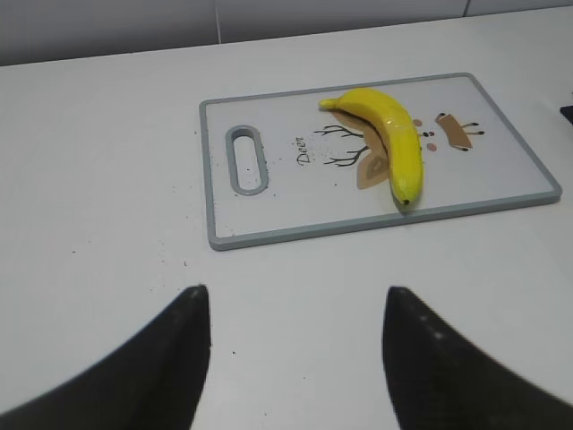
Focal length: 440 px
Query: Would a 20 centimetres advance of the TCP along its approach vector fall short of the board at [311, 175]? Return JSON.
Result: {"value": true}
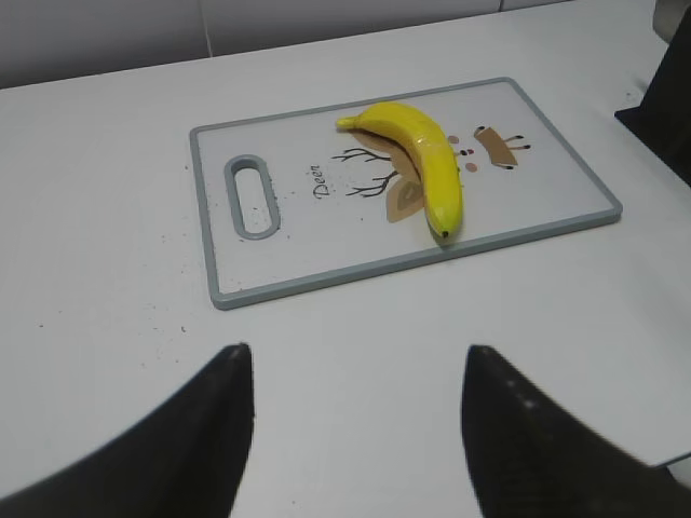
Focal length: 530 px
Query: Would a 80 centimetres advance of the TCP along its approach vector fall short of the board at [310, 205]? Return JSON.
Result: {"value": false}
